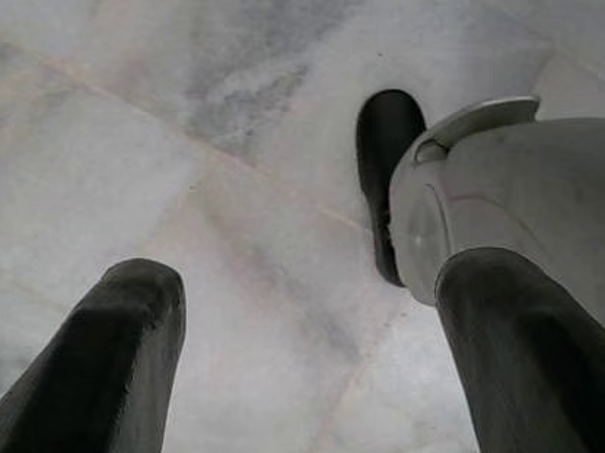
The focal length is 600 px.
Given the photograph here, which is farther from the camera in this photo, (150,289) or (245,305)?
(245,305)

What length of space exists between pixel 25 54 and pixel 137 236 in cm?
21.3

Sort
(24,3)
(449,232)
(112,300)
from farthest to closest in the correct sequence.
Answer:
(24,3), (449,232), (112,300)

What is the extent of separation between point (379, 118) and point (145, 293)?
0.52 meters

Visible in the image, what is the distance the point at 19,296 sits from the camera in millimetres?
620

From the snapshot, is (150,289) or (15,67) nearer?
(150,289)

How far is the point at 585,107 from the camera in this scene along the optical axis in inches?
23.49

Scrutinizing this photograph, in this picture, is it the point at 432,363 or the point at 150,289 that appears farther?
the point at 432,363

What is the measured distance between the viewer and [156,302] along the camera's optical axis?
0.08 meters

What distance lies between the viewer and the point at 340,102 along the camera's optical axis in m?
0.59

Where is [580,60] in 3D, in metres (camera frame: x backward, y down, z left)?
(-0.591, -0.161, -0.270)

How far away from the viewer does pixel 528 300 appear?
8.1cm

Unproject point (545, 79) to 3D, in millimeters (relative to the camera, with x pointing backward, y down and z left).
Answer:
(-593, -143, -238)

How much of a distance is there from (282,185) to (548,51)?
0.29m

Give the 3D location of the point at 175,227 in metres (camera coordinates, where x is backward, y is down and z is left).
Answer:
(-0.611, 0.002, 0.131)

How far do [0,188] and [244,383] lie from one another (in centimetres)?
32.9

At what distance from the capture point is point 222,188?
60.5cm

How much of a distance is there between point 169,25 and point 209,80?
0.214ft

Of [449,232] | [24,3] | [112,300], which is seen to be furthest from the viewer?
[24,3]

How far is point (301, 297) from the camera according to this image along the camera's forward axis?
62.1cm

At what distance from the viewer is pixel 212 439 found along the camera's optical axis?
25.18 inches

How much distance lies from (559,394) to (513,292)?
21mm

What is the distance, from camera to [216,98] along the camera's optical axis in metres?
0.59
